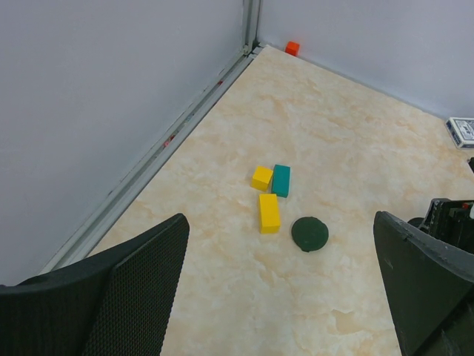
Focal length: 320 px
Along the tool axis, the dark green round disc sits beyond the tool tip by 155 millimeters.
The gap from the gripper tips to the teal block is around 337 millimeters.
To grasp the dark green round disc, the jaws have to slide right.
